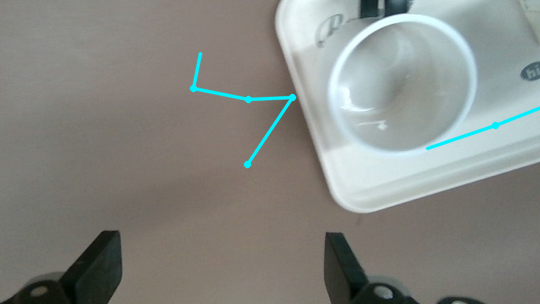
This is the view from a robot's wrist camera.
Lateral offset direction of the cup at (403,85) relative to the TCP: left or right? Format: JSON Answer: {"estimate": "right"}
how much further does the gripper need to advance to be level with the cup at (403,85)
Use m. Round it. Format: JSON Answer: {"estimate_m": 0.16}
